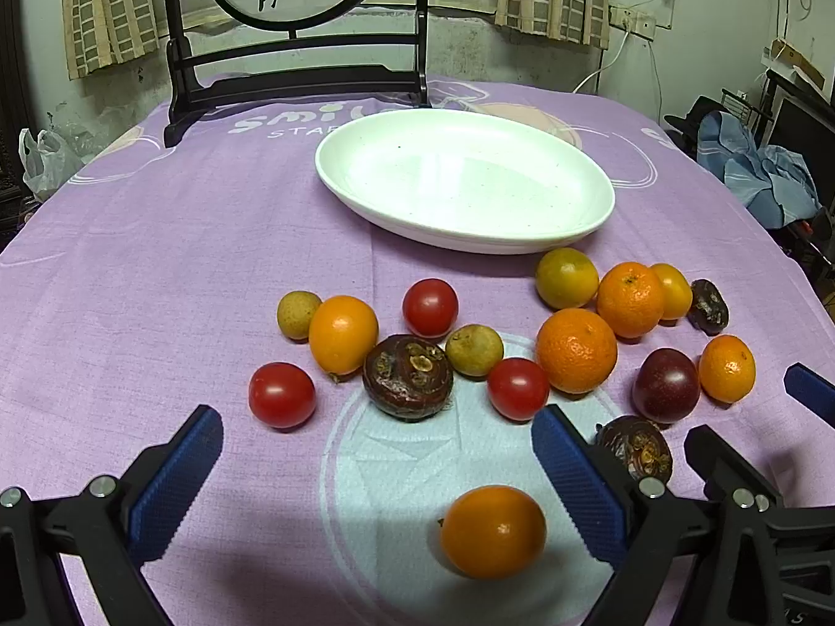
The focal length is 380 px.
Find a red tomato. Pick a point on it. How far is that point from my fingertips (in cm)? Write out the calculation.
Where the fingertips would meet: pixel (374, 398), depth ≈ 13.1 cm
Red tomato: pixel (281, 395), depth ≈ 15.4 cm
Forward = object depth − fingertip depth = 15.4 − 13.1 = 2.3 cm
Right of the fingertips ≈ -3.9 cm
Down from the fingertips ≈ 0.6 cm
Total distance = √(forward² + right² + down²) = √(2.3² + (-3.9)² + 0.6²) = 4.6 cm
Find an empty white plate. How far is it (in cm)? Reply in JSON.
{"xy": [562, 179], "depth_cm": 32.5}
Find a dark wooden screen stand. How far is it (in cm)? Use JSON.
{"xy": [296, 80], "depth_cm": 45.6}
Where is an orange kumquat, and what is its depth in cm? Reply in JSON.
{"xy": [492, 531], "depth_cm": 10.3}
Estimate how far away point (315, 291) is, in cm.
22.8
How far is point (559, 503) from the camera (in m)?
0.136
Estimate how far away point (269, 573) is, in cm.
11.8
